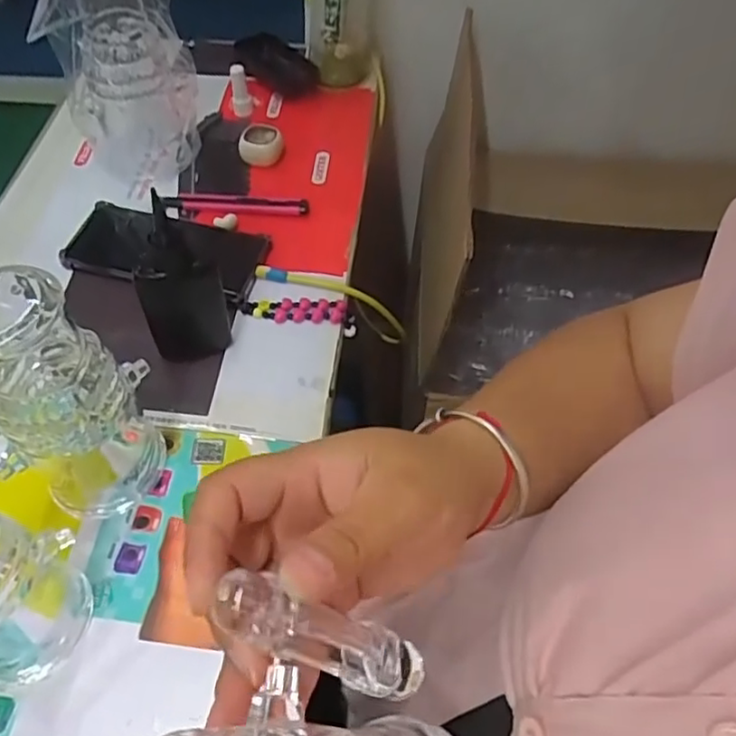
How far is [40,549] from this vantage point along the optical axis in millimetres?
319

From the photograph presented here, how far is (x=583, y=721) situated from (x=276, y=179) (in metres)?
0.500

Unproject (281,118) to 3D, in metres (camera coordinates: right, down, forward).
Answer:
(-0.089, -0.250, 0.640)

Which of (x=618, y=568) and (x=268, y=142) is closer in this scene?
(x=618, y=568)

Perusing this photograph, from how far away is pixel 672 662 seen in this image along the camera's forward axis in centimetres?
21.9

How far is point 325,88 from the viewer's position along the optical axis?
2.272ft

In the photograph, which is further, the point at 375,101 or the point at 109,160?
the point at 375,101

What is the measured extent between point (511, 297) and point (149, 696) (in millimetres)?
663

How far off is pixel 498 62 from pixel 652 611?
31.46 inches

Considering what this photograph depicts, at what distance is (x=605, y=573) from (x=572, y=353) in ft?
0.556

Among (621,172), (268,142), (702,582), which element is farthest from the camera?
(621,172)

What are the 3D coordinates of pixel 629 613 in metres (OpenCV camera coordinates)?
(0.092, 0.088, 0.237)

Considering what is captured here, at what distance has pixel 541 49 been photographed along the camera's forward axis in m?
0.786

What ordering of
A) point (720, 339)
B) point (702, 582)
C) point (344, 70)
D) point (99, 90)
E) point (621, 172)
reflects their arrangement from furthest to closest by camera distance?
point (621, 172), point (344, 70), point (99, 90), point (720, 339), point (702, 582)

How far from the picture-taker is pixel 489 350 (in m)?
0.808

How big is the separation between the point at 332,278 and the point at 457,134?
34.8cm

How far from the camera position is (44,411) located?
1.037ft

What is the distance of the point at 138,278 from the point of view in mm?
416

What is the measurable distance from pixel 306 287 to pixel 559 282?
1.538 ft

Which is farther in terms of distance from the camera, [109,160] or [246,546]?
[109,160]

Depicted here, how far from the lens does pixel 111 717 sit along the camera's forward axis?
34.5 cm

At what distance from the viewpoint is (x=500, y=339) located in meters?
0.823

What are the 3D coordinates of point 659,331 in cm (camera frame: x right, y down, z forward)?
(16.7, -2.1, 38.8)
